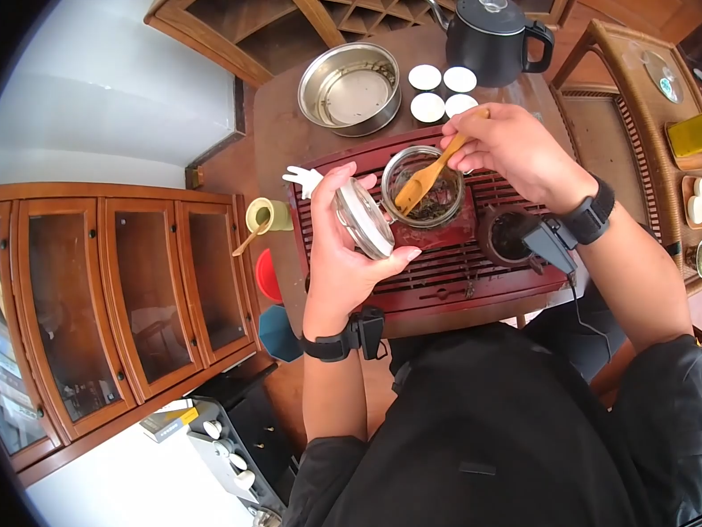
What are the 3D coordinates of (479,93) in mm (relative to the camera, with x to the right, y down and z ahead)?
(212, -299, 369)

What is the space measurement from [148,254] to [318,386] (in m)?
1.31

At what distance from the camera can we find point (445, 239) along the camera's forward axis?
372mm

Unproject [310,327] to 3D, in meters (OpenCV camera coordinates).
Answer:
(-0.046, 0.071, 0.299)

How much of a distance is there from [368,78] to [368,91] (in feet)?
0.10

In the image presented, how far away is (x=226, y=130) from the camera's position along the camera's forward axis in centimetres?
121.9

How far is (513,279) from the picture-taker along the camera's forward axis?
0.35 metres

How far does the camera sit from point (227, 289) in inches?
50.40

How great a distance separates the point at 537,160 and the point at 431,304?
267 millimetres

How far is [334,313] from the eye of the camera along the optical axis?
0.927 ft

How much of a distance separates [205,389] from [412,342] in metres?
1.09

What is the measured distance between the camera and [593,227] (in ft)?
0.51

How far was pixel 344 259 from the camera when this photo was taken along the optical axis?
26.0 centimetres

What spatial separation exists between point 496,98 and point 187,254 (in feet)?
3.72

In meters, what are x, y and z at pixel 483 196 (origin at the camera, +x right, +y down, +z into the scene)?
(0.184, -0.096, 0.346)

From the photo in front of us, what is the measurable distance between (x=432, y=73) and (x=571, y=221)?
339 millimetres

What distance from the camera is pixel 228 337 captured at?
1274mm

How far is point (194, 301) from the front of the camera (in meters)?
0.98
